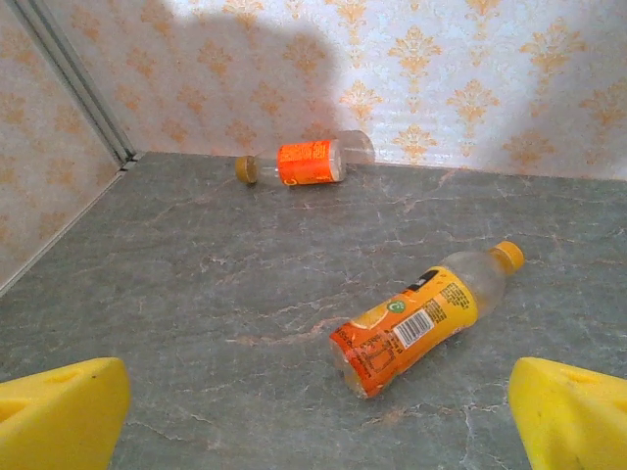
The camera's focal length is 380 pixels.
To reach where the orange-labelled bottle sits, must the orange label move closer to the camera or farther from the camera?
=> Closer
From the viewpoint of the camera, is the orange-labelled bottle to the right or left of the orange label?
=> Right
in the photo, does the orange-labelled bottle have to go down or up to get to the orange label?
=> Up
Hey, can you tell me if the orange label is wider than 9.6 centimeters? Reply YES or NO.
=> NO
